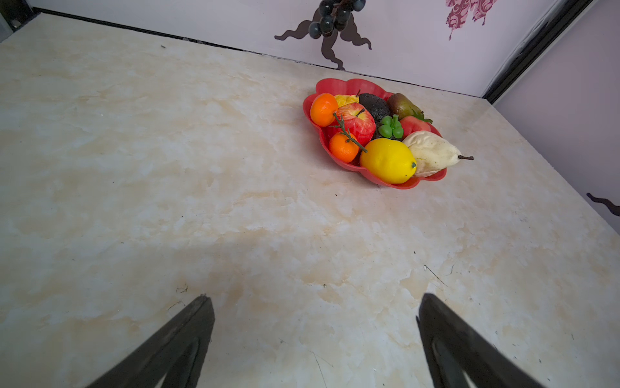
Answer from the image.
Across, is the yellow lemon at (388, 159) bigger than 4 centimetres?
yes
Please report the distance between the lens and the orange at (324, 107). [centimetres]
30.0 centimetres
